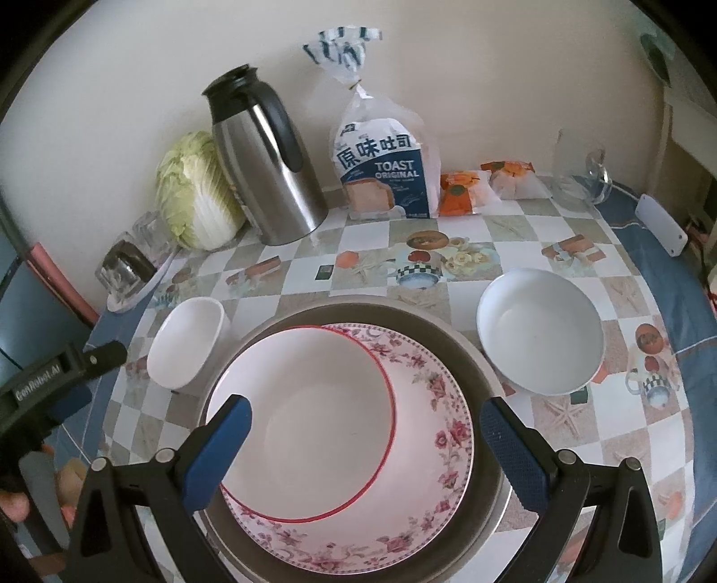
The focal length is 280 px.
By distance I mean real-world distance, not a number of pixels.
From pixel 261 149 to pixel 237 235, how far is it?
0.688 feet

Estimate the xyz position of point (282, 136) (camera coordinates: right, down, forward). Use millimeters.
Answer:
(-90, -200, 251)

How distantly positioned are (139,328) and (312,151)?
1.478 ft

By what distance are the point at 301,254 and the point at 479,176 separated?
279mm

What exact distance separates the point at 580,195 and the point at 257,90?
18.52 inches

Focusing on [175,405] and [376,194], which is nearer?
[175,405]

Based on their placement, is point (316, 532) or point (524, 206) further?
point (524, 206)

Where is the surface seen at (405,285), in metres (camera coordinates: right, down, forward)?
(0.046, -0.033, 0.300)

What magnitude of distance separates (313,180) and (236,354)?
0.938 feet

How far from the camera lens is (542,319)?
0.682 ft

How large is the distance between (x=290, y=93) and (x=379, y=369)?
458mm

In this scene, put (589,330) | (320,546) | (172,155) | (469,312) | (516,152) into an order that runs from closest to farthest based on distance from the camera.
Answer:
(320,546) < (589,330) < (469,312) < (172,155) < (516,152)

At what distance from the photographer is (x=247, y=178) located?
31.9 centimetres

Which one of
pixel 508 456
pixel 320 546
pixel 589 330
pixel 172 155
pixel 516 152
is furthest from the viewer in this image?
pixel 516 152

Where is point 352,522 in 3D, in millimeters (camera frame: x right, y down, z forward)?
(-7, 138, 146)

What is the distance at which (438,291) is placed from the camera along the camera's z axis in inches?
11.21

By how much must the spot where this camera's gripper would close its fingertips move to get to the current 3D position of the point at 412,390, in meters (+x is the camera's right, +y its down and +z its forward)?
(0.035, 0.018, 0.064)

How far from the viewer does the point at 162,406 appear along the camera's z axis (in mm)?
274

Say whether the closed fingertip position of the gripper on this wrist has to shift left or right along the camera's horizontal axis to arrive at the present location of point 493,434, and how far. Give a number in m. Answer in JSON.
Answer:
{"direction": "right", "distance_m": 0.049}

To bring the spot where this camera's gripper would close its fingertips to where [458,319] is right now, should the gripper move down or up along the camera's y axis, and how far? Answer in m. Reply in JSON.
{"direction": "up", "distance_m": 0.033}

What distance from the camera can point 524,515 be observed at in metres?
0.142

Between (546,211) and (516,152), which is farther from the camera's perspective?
(516,152)

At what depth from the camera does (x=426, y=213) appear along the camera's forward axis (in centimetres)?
35.2

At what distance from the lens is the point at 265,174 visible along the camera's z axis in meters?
0.320

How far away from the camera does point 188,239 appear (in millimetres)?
388

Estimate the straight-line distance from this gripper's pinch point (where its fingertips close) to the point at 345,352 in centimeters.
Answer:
3.8

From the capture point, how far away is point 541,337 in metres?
0.206
